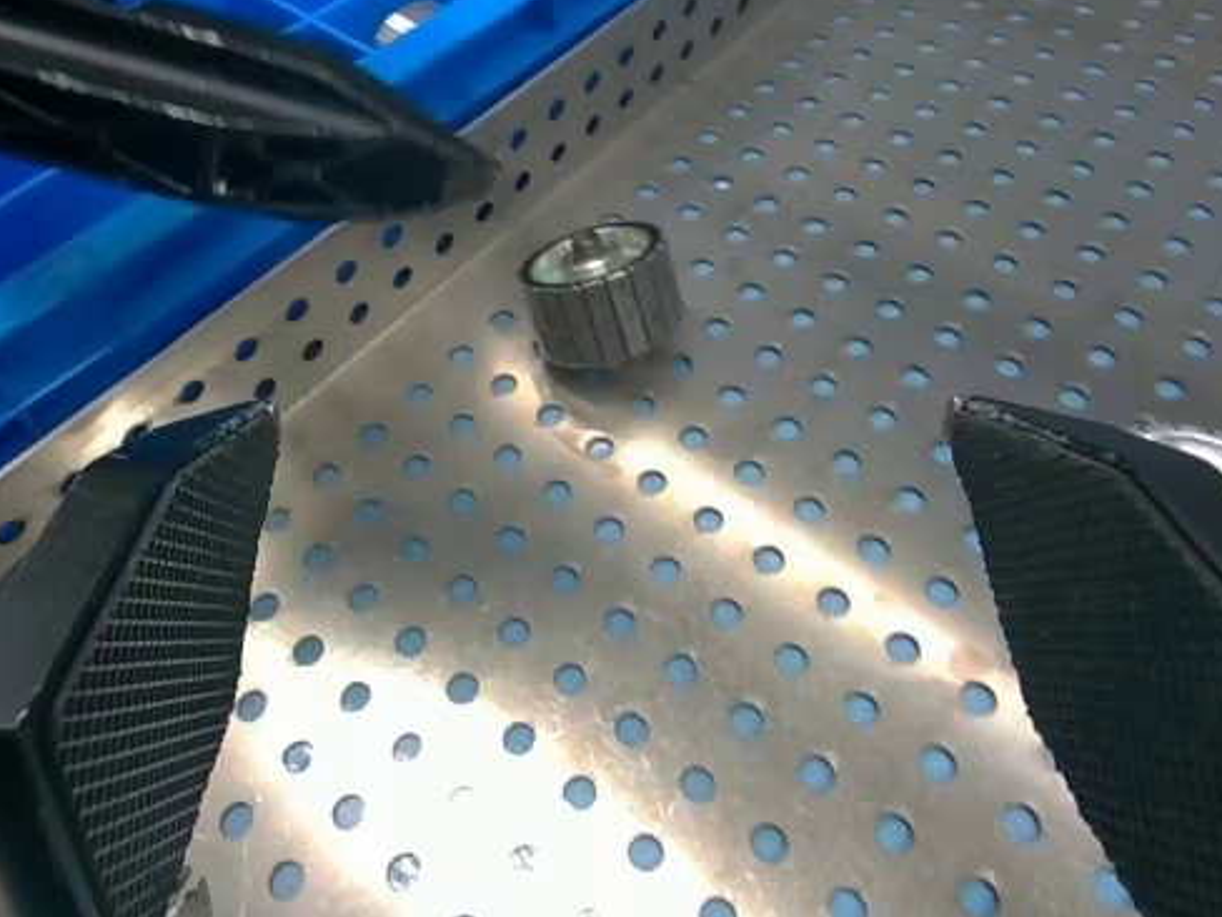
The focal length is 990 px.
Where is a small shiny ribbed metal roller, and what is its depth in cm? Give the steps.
Pixel: (599, 289)
Endpoints: (534, 316), (674, 276)
Size in the image = √((674 − 534)² + (316 − 276)²) = 146 px
Physical size ≈ 3.5 cm
Distance from the camera = focal length × physical size ÷ size in the image = 990 × 3.5 ÷ 146 = 23.7 cm
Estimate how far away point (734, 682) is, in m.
0.20
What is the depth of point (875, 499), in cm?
22.0
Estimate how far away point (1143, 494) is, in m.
0.07
